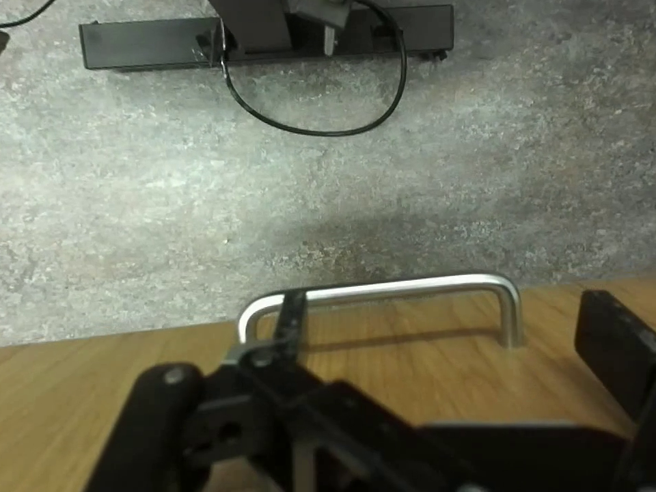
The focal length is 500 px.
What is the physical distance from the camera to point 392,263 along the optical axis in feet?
3.37

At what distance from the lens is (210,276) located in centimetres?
103.7

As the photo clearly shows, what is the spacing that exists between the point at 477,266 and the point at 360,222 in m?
0.26

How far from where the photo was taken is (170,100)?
0.97 metres

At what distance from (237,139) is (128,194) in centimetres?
24.3

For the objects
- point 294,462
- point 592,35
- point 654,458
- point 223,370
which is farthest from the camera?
point 592,35

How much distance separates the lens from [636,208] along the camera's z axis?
997 millimetres

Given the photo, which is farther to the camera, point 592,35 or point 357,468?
point 592,35

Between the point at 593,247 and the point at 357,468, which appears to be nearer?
the point at 357,468

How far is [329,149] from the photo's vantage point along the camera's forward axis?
0.99 m

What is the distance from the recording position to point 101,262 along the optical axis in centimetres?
102.9

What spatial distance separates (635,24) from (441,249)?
56.4 centimetres

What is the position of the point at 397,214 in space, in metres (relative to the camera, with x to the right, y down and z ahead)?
(0.141, -0.063, 1.010)

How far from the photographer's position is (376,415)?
0.09 metres

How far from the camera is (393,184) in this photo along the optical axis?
1.00 m

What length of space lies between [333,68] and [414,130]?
0.654 feet

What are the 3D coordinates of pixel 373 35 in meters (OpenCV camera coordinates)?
(0.085, -0.392, 0.927)

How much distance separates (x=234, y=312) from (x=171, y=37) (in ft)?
1.76

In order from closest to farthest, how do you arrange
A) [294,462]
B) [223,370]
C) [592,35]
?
[294,462] < [223,370] < [592,35]

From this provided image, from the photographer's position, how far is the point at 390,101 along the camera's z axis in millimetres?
986

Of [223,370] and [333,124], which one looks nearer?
[223,370]

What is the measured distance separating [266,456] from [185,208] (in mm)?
945

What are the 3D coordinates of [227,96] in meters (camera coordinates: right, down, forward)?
(-0.193, -0.291, 0.975)
